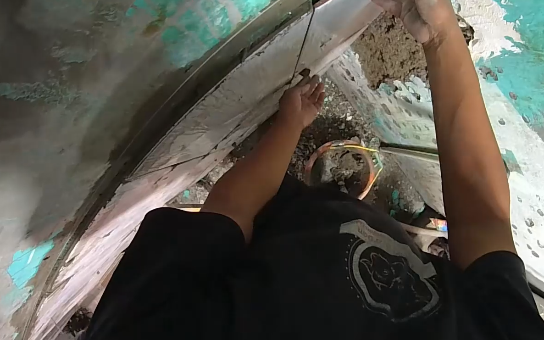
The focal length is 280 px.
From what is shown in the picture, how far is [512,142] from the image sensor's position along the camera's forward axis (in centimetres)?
41.5

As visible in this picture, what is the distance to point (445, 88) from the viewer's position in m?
0.258

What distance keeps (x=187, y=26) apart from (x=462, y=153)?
28.6cm

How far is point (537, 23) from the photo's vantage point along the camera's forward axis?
199 mm

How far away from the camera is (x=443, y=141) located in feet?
0.924

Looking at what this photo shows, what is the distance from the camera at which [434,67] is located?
26.5 centimetres

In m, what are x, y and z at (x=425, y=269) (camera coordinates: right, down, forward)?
(0.175, 0.118, 0.279)

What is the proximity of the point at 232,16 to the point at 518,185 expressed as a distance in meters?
0.691

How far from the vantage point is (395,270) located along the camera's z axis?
0.246m

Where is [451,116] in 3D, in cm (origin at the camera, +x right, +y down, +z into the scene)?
(19.5, -6.0, 26.1)

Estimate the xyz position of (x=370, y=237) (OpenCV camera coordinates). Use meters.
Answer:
(0.105, 0.074, 0.286)

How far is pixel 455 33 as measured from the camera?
23.3 cm

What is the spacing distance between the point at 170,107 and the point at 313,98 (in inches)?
16.30

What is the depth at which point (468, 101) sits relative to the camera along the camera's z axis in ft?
0.797

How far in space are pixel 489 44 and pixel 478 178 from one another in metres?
0.252

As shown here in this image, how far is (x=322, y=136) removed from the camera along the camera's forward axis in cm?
129.9

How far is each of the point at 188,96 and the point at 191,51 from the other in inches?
2.91
